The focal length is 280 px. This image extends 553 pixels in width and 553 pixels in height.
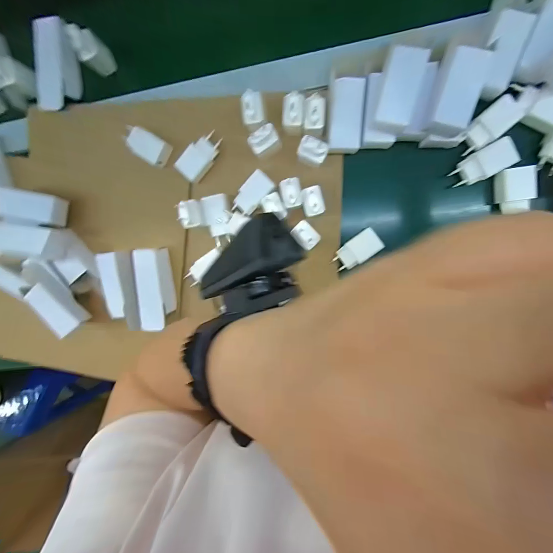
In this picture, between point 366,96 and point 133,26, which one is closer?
point 366,96

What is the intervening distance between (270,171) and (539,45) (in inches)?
14.77

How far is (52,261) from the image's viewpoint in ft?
1.519

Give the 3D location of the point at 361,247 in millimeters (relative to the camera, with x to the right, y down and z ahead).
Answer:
(128, -43, 414)

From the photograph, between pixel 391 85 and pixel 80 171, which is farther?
pixel 80 171

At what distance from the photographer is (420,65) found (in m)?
0.327

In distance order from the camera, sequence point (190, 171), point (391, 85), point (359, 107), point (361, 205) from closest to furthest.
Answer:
point (391, 85) → point (359, 107) → point (190, 171) → point (361, 205)

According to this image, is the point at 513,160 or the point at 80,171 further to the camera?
the point at 80,171

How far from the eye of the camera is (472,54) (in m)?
0.326

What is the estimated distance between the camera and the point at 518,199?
0.381 metres

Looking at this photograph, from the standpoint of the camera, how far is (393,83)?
0.339 m

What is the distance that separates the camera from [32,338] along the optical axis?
2.279 ft

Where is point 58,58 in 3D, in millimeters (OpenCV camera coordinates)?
(-342, -342, 432)

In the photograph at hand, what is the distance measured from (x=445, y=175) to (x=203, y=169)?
36.5 cm

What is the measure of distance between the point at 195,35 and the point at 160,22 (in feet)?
0.256

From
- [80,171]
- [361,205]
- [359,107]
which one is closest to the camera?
[359,107]

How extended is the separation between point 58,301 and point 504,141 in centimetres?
70.1

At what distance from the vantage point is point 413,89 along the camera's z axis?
337 millimetres

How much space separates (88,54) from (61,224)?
26.2 cm

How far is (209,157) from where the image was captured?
428mm

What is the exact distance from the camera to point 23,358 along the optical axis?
2.260 ft

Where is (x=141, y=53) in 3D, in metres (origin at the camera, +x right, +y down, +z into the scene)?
(-0.276, -0.459, 0.565)

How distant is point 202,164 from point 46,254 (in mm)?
282
